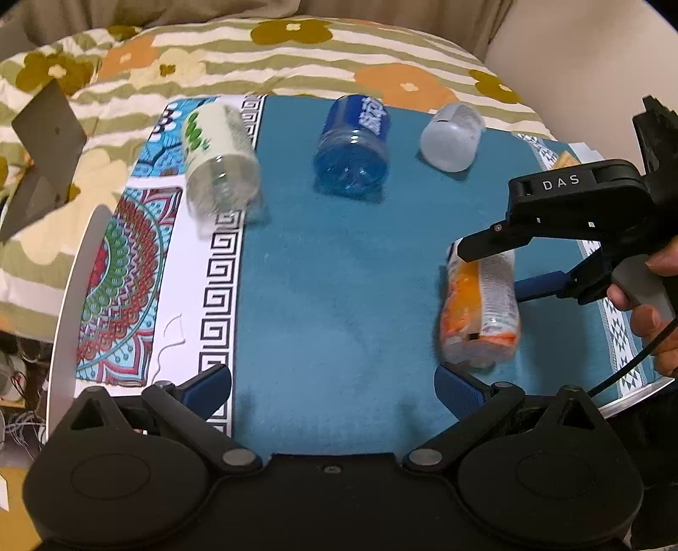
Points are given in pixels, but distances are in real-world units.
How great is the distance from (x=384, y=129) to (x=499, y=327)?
192mm

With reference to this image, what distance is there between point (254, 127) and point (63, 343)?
0.927ft

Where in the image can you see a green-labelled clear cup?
[219, 162]

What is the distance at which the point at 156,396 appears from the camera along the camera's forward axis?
0.274 ft

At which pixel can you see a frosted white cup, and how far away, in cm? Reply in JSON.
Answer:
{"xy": [454, 138], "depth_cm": 26.8}

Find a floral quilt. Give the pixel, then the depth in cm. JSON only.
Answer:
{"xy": [253, 55], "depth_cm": 69.6}

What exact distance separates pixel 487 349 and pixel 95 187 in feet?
2.194

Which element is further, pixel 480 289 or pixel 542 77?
pixel 542 77

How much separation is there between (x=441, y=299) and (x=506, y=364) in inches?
3.19

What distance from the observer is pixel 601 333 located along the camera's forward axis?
264 mm

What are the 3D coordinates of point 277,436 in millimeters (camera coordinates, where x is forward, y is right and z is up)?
(193, -36, -94)

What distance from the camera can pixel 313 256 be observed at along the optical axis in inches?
9.88

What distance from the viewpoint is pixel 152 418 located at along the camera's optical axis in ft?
0.269

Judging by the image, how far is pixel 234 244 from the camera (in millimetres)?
246

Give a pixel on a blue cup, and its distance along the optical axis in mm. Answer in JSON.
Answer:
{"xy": [354, 146], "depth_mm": 232}

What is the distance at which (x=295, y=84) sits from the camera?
64.6cm

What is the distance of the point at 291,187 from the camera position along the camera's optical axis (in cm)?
27.6

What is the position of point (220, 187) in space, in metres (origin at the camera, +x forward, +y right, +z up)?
(0.219, -0.085, 0.080)

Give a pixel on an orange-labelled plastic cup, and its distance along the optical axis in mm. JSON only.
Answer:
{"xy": [482, 311], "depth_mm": 188}

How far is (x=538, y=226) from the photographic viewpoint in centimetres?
15.1

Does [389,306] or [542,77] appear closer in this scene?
[389,306]

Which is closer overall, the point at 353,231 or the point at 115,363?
the point at 115,363

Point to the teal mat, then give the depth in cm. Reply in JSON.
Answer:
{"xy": [339, 275], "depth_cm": 24.8}
